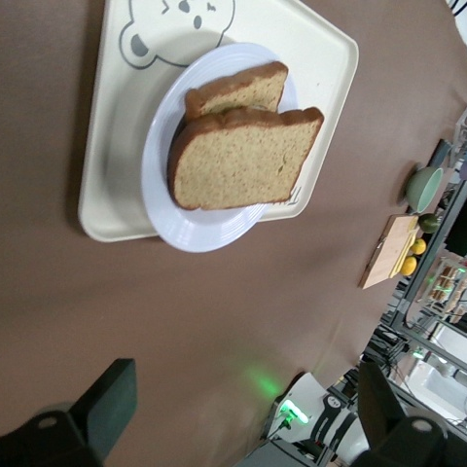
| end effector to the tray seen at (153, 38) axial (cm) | 16.4 |
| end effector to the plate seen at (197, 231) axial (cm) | 25.7 |
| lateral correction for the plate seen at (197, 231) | left |
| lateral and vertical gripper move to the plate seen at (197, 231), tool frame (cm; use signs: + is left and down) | [7.1, -4.7] |
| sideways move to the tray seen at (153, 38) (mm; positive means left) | 88 |
